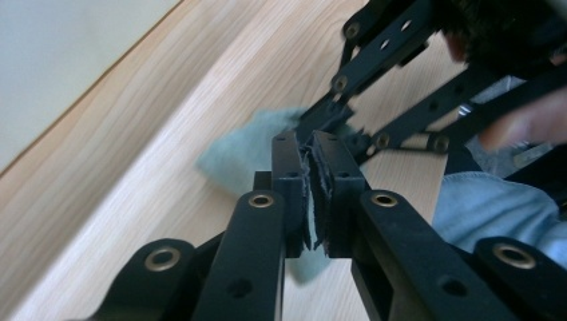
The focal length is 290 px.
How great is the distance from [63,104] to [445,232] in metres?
0.32

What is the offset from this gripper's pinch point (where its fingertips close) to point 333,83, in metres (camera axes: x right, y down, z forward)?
(0.018, -0.030, 0.023)

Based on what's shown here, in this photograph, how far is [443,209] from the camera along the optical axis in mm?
294

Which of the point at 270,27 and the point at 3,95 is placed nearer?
the point at 3,95

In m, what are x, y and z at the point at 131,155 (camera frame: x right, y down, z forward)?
(-0.080, -0.003, 0.153)

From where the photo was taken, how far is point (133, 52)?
0.566 feet

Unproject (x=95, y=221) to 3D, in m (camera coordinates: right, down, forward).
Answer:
(-0.090, 0.029, 0.138)

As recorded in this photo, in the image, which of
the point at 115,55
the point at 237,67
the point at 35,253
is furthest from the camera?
the point at 237,67

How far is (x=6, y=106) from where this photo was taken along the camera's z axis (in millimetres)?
112

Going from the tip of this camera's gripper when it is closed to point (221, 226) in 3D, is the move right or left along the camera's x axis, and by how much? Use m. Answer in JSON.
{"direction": "left", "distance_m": 0.038}

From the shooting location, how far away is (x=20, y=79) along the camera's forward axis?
0.11 metres

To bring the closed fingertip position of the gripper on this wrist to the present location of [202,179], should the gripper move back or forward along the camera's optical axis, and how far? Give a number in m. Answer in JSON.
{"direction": "forward", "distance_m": 0.052}

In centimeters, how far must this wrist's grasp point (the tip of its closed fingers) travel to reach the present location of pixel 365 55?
5.4

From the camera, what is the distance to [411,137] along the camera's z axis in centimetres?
11.8

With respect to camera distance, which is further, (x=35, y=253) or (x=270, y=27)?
(x=270, y=27)

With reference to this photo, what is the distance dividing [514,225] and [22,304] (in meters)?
0.36

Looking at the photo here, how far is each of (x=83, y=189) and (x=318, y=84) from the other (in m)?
0.15

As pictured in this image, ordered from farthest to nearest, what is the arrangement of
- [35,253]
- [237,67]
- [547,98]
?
[237,67] → [35,253] → [547,98]

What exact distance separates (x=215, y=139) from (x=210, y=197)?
3.4cm

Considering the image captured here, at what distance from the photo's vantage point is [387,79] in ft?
0.73

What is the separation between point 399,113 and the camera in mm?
216

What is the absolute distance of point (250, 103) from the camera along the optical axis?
0.18m

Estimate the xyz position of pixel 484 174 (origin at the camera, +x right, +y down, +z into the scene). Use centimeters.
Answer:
(22.6, 1.5, 32.4)

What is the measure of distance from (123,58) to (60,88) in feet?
0.15

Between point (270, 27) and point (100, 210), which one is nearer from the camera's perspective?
point (100, 210)

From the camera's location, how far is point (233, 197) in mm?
161

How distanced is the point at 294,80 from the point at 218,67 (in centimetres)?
5.1
